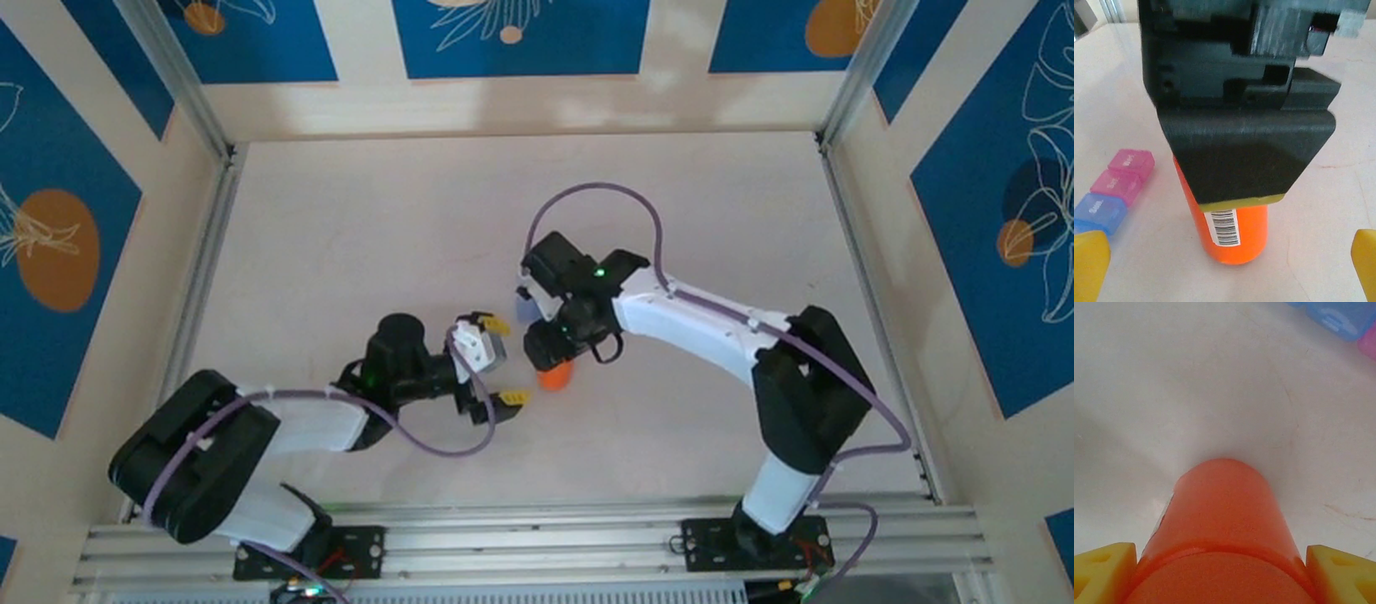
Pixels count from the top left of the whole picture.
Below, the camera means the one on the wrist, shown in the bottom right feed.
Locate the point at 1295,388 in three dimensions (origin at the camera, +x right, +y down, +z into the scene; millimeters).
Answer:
(35, -32, 157)

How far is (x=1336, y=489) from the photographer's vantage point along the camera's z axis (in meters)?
0.17

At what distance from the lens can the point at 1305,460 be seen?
16.3cm

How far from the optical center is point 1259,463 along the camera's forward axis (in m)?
0.17

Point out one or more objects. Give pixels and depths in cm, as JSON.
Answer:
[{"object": "bottle", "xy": [1226, 512], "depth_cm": 9.1}]

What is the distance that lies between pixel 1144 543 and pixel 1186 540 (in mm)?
118

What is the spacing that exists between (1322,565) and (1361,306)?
0.10 m

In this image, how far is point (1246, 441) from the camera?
0.539 feet

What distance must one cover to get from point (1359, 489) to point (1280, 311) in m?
0.10

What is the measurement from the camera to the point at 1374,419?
156mm

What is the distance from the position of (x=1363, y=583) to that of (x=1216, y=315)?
5.23 inches

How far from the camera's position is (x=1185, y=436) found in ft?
0.55

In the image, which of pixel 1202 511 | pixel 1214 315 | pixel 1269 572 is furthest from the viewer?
pixel 1214 315

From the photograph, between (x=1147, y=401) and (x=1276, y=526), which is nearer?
(x=1276, y=526)

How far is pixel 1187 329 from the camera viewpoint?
0.16 metres

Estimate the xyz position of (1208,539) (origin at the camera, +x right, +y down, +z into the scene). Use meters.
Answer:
(-0.004, 0.020, 0.073)

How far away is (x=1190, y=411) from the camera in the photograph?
16.4 centimetres
